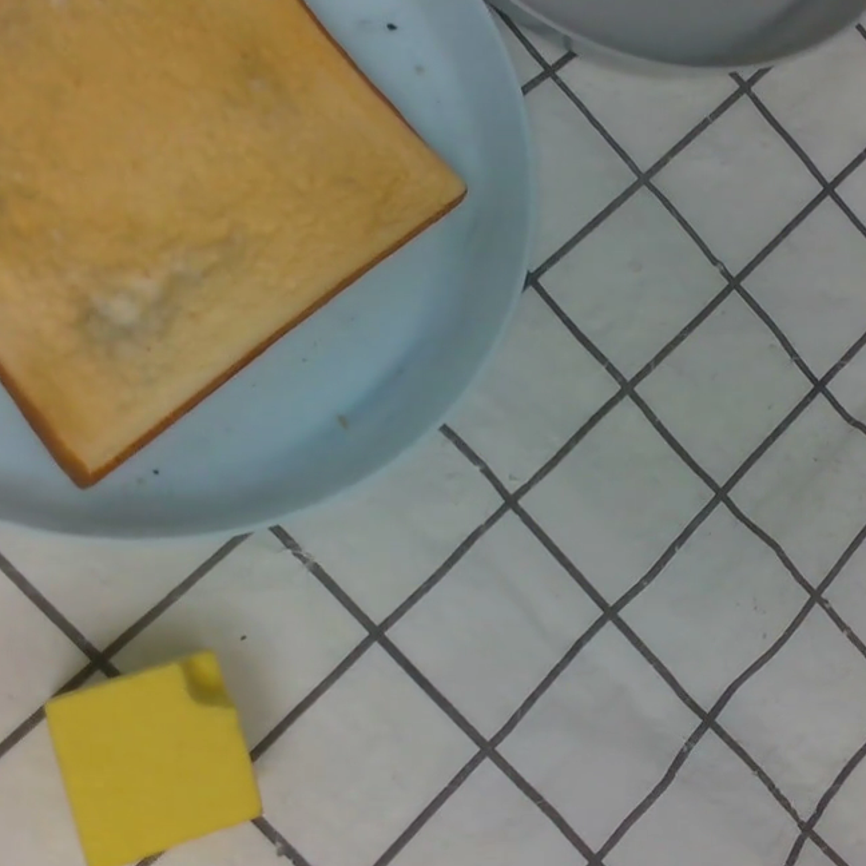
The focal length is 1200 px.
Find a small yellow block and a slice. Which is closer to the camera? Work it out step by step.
Small yellow block: pixel (157, 769), depth ≈ 24.0 cm
Slice: pixel (74, 103), depth ≈ 27.5 cm
Compare the depths: 24.0 < 27.5
Answer: small yellow block
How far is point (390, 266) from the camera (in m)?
0.313
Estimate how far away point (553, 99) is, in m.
0.341
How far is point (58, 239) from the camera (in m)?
0.268
